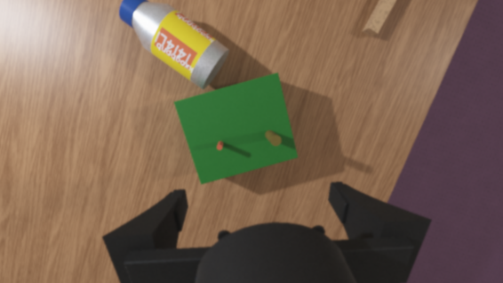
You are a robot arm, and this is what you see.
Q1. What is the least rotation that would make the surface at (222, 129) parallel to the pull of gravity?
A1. ~90°

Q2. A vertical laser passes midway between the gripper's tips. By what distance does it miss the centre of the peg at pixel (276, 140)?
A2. ~1.2 inches

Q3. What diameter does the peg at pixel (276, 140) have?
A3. ~0.4 inches

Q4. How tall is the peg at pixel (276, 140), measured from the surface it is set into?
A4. ~1.4 inches

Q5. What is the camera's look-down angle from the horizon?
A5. ~79°

